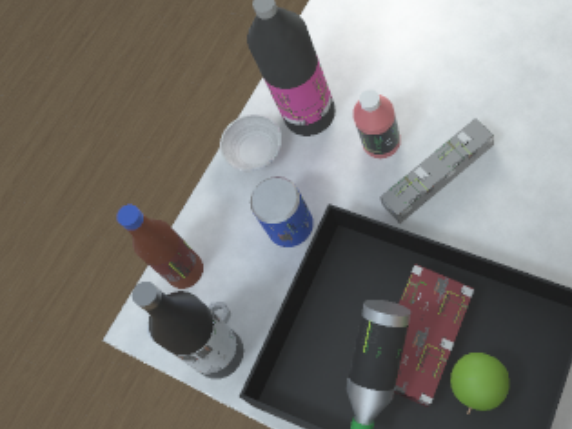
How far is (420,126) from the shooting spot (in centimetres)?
140.6

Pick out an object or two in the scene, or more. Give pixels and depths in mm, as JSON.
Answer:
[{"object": "bottle", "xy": [376, 360], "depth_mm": 1148}, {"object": "can", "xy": [282, 211], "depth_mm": 1282}]

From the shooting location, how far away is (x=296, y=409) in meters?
1.280

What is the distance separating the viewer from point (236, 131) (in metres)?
1.457

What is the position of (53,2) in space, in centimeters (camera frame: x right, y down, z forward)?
(-72.5, -66.4, 281.7)

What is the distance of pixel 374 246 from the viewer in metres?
1.344

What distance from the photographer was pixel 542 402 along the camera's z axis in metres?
1.204

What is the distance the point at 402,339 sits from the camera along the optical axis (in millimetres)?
1153

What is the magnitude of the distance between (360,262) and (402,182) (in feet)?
0.449

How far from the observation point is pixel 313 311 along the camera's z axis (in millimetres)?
1328

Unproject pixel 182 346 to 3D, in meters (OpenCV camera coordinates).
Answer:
(-0.129, 0.166, 1.156)

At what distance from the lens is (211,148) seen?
8.174 feet
